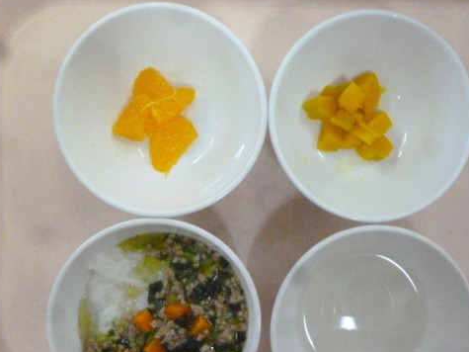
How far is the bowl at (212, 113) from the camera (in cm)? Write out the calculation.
Endpoints: (52, 109), (268, 109)
Real size ≈ 13.4 cm
Apparent size = 268 − 52 = 216 px
Focal length ≈ 480 px
Distance from the camera = focal length × real size ÷ apparent size = 480 × 13.4 ÷ 216 = 29.8 cm
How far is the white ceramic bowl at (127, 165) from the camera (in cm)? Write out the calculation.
Endpoints: (51, 110), (266, 110)
Real size ≈ 13.4 cm
Apparent size = 266 − 51 = 215 px
Distance from the camera = focal length × real size ÷ apparent size = 480 × 13.4 ÷ 215 = 29.9 cm
